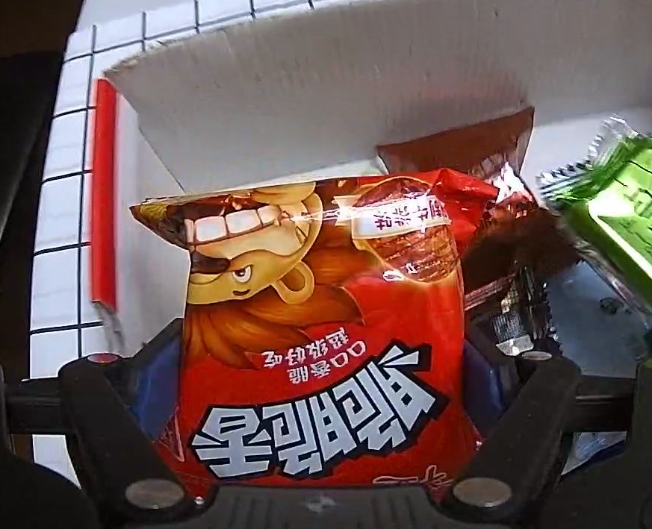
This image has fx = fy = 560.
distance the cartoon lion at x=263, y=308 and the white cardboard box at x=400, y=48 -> Approximately 13.9 centimeters.
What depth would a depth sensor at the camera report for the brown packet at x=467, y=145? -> The camera is 22.9 centimeters from the brown packet at x=467, y=145.
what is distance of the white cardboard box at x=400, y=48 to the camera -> Close to 21.6 centimeters.
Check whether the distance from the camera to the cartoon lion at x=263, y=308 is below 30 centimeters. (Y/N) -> Y
